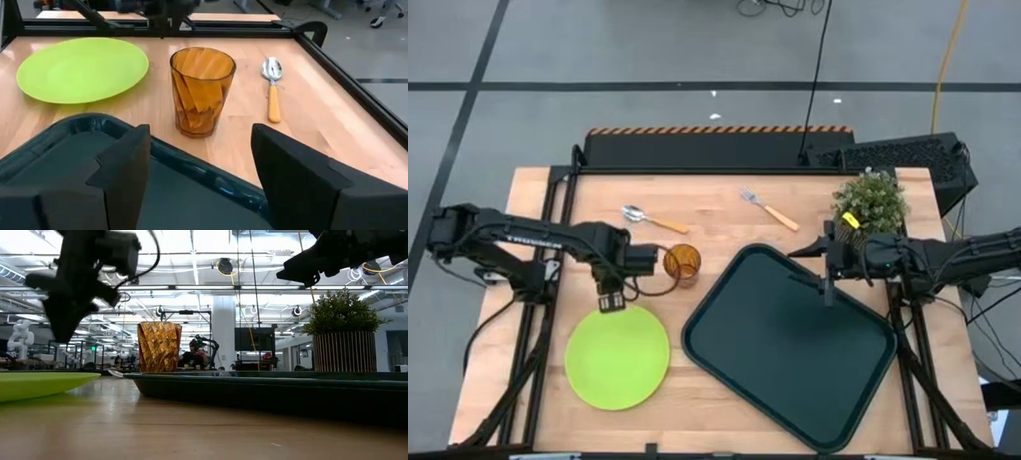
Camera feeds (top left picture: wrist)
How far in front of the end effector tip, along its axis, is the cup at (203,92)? In the pointing direction, the distance still to close between the jaws and the cup at (203,92) is 20.6 cm.
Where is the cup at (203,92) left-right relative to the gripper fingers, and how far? Centering the tool tip on the cup at (203,92) calls for a sideways translation of 2.4 cm right.
